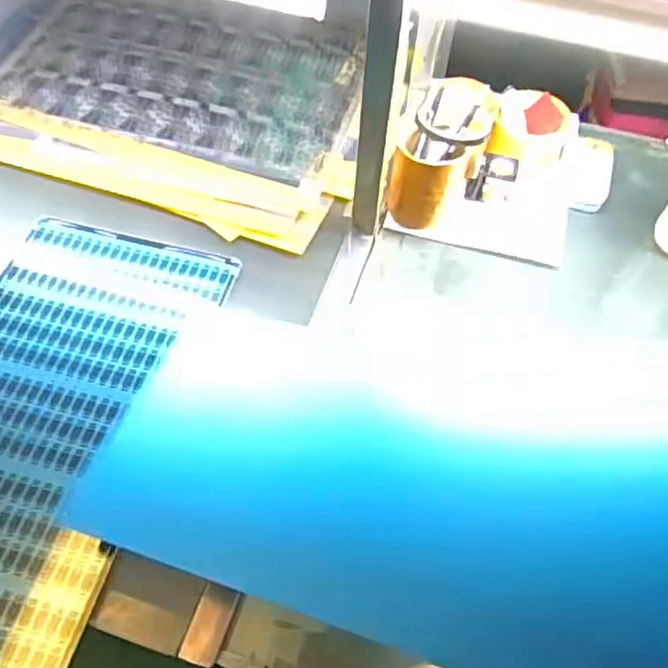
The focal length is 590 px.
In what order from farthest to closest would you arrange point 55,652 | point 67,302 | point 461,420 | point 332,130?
point 332,130
point 67,302
point 461,420
point 55,652

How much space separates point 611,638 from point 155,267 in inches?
22.69

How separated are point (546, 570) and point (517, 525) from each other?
0.04 metres

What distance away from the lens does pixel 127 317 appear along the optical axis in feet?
2.14

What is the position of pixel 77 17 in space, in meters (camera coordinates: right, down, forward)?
(-0.401, -0.492, 0.948)

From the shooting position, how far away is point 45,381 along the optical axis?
600mm

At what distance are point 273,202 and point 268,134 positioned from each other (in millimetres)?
126

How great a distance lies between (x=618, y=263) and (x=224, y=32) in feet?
2.20

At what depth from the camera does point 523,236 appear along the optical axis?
0.76 metres

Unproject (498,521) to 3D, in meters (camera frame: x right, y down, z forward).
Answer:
(0.153, 0.175, 0.544)

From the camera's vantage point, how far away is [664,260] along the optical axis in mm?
746

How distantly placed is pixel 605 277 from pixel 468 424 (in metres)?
0.30

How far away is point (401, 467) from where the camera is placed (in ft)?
1.97

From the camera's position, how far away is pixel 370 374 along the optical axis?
0.63 meters

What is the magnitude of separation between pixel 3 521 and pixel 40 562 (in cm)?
5.6

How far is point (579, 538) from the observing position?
0.49m

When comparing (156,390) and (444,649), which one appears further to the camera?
(156,390)

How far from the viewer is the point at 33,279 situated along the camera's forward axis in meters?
0.68

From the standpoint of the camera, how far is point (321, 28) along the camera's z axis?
94.2cm

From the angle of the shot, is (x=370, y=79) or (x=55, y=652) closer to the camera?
(x=55, y=652)

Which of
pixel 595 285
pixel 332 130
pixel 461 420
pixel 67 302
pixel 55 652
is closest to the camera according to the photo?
pixel 55 652

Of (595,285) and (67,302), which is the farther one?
(595,285)

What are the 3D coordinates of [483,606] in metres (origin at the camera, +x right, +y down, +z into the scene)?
(0.136, 0.249, 0.532)
